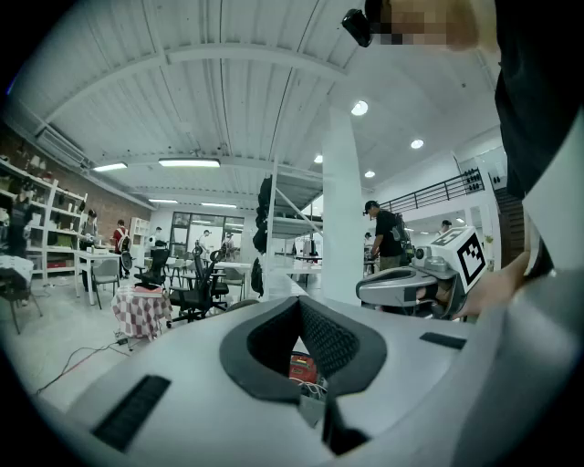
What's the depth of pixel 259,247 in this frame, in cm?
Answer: approx. 106.4 centimetres
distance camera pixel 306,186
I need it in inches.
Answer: approx. 56.0 inches
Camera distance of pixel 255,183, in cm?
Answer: approx. 331.3 centimetres
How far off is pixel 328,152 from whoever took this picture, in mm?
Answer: approx. 1174 millimetres
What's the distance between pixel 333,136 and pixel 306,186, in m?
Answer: approx. 0.562 metres
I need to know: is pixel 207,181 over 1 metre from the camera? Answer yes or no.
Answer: yes
